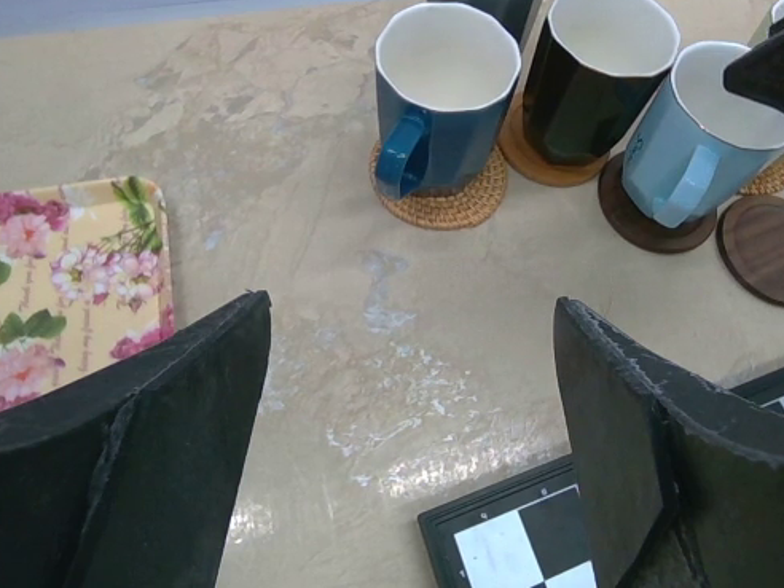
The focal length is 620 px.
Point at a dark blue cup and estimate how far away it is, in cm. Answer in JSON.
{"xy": [446, 61], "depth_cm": 36.3}
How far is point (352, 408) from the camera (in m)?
0.364
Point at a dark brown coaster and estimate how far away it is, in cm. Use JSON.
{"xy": [776, 249], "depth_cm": 44.8}
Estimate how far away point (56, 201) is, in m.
0.399
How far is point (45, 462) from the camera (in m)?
0.064
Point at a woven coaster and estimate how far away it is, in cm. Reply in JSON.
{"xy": [780, 177], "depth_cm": 48.3}
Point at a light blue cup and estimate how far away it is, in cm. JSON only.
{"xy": [701, 141], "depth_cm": 35.1}
